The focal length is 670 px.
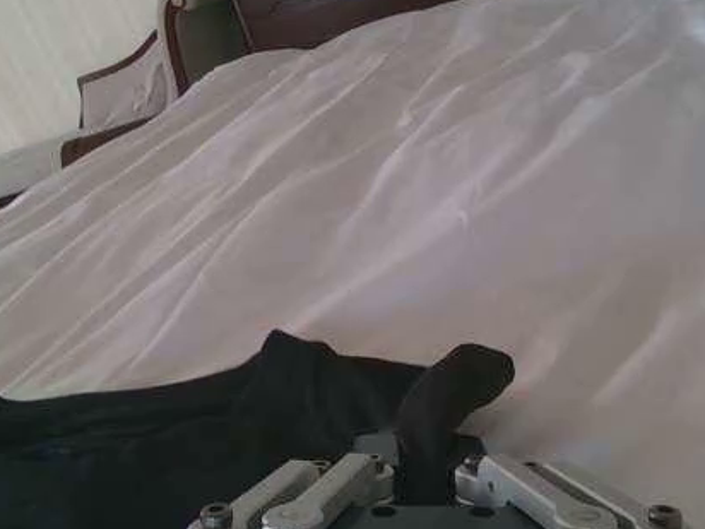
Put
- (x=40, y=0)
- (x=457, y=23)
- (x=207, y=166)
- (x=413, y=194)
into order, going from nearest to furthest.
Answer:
(x=413, y=194), (x=207, y=166), (x=457, y=23), (x=40, y=0)

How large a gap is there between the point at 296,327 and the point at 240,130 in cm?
50.1

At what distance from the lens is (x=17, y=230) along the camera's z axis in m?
0.746

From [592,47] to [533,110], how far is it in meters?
0.221

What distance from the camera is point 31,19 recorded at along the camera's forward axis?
144.37 inches

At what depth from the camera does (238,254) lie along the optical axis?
0.455 meters

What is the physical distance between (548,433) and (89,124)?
3.846 metres

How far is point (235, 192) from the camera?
58.8cm

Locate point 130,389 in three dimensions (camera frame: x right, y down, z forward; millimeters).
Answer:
(-100, 57, 307)

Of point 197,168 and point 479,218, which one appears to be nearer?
point 479,218

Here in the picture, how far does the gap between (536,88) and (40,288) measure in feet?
1.477

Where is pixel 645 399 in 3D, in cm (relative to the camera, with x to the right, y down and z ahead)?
(10.2, 4.7, 22.7)

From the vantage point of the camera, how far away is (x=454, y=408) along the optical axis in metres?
0.209

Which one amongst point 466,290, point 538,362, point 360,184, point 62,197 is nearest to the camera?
point 538,362

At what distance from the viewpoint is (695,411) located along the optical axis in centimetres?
21.5

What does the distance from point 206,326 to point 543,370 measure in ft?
0.653

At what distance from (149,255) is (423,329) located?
0.299m

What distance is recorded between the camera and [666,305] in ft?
0.887

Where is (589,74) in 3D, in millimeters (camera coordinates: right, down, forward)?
(203, -163, 572)

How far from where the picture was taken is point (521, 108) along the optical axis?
21.14 inches

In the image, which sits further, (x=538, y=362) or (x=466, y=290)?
(x=466, y=290)

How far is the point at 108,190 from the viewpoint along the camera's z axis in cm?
78.5
